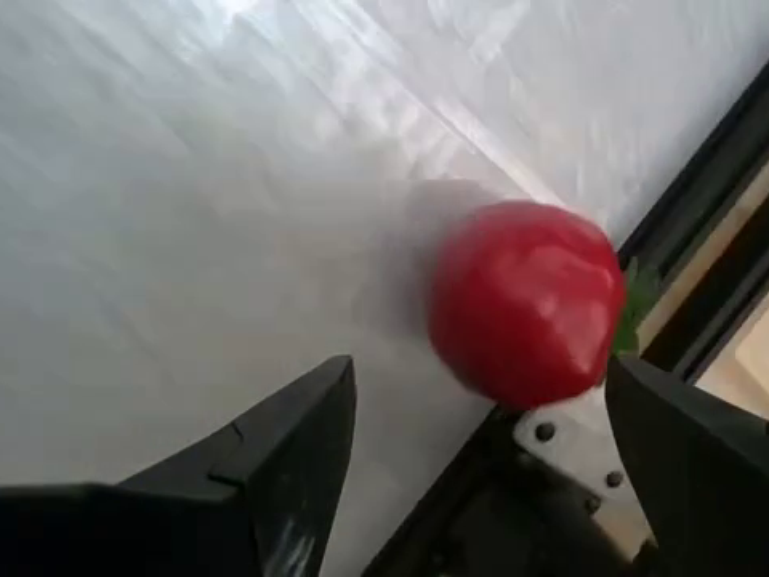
Query: is it lined up with the red round fruit at (x=526, y=302) within 0.04 m or not
Answer yes or no.
Result: yes
